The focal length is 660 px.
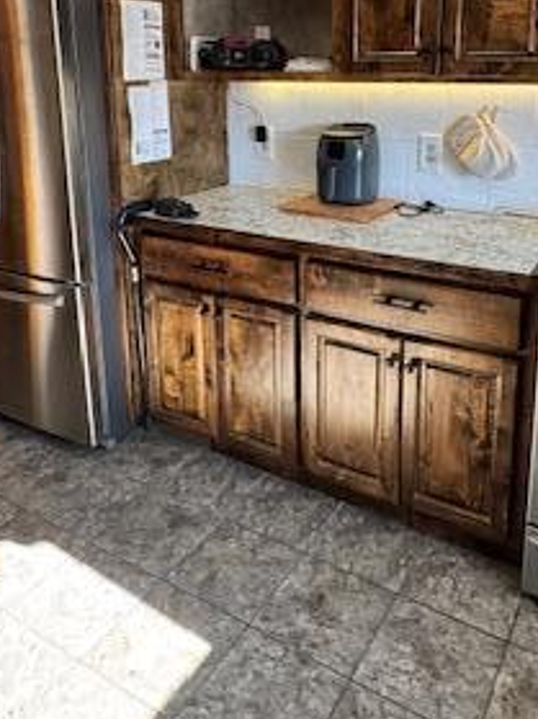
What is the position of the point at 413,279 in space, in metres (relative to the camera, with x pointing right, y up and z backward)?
(0.42, 0.25, -1.91)

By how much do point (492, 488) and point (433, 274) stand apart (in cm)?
65

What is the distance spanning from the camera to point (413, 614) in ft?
6.72

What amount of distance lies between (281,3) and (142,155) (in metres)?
0.83

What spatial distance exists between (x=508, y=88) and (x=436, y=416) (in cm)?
112

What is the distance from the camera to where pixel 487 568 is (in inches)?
85.7

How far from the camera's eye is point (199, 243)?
7.61ft

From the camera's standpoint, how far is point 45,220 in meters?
2.35

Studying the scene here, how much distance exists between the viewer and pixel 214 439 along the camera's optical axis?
268 cm

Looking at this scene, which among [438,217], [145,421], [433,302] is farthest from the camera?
[145,421]

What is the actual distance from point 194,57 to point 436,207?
1108 mm

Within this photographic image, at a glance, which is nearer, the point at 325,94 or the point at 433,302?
the point at 433,302

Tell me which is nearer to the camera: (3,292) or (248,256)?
(248,256)

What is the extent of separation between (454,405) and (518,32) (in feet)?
3.65

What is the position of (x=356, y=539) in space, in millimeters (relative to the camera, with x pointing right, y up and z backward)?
(284, -529, -2310)

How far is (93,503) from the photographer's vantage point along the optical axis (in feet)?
8.26

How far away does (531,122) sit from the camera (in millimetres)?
2107

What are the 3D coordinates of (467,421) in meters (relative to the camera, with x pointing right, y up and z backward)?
(0.57, -0.15, -1.99)

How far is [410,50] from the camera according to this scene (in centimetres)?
195

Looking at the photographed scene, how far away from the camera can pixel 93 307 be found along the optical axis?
249 centimetres

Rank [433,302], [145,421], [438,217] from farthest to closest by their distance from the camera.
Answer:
1. [145,421]
2. [438,217]
3. [433,302]

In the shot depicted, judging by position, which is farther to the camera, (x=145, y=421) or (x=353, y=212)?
(x=145, y=421)

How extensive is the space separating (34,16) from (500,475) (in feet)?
6.66
